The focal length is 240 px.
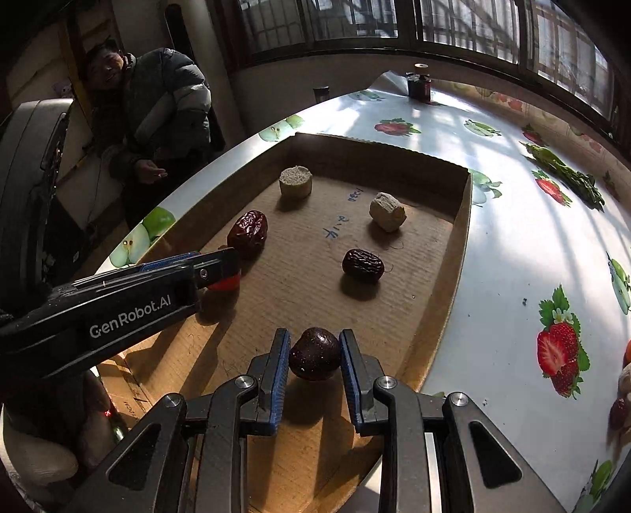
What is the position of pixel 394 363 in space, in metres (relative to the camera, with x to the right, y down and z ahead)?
(0.048, 0.052, 0.127)

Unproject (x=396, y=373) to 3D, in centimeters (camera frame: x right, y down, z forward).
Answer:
(4.8, 5.7, 12.3)

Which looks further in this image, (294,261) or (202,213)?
(202,213)

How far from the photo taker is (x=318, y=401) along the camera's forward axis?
4.73 inches

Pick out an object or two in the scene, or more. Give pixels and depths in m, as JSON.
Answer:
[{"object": "dark fruit", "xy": [314, 358], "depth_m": 0.104}, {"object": "tabletop", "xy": [509, 245], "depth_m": 0.161}]

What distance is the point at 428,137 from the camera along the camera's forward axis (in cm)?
29.0

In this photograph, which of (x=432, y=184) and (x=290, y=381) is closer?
(x=290, y=381)

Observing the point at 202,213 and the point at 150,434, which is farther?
the point at 202,213

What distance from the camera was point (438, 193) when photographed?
201 millimetres

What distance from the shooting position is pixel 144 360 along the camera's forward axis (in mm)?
148

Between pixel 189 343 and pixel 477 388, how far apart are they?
0.193m

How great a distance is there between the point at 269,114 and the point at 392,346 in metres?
1.893

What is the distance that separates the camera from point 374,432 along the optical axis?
6.4cm

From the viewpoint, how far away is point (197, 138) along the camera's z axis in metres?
0.794

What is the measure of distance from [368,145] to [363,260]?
0.137 m

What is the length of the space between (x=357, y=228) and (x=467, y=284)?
97 mm

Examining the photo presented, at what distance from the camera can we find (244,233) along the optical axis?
0.175m

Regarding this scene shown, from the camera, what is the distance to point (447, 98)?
1.366 ft
